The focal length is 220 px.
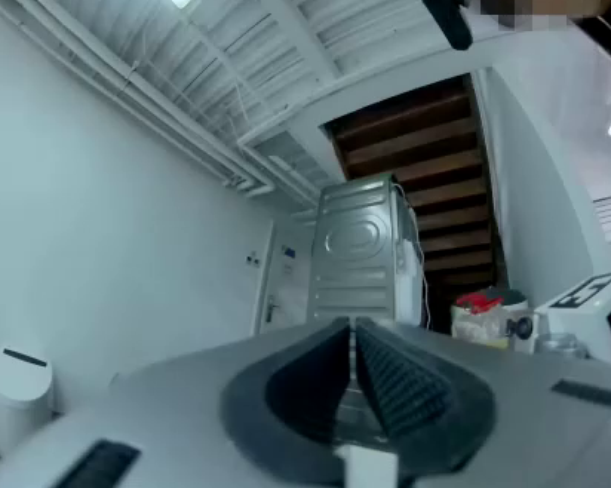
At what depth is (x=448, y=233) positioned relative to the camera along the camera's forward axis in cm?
199.2

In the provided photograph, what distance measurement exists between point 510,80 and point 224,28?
1927 mm

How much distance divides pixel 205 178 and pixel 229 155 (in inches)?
17.86

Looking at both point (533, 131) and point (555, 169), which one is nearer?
point (555, 169)

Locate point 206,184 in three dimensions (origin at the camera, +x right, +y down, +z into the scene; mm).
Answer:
(-1067, -602, 2318)

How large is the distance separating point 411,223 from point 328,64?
1.214 m

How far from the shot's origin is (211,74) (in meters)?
1.525

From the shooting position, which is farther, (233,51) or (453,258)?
(453,258)

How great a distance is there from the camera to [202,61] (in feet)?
4.622

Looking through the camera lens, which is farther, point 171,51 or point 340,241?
point 171,51

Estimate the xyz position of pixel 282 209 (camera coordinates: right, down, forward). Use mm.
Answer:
(-329, -472, 3153)

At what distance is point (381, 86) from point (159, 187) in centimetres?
206.9

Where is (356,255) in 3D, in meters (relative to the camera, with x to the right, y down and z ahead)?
(0.250, 0.062, 1.093)

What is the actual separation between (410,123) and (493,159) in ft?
2.544

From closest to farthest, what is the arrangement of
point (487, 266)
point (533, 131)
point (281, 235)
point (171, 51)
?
point (533, 131), point (171, 51), point (487, 266), point (281, 235)

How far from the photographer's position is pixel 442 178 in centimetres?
161.5

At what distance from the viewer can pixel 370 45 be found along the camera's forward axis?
3.696 feet

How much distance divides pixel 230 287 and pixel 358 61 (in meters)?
2.408

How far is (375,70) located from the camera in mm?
1115

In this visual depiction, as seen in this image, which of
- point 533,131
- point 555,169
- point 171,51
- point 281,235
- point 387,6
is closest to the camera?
point 555,169

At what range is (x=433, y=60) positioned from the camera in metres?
0.945

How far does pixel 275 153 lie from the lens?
7.623 ft

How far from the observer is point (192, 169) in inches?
86.27
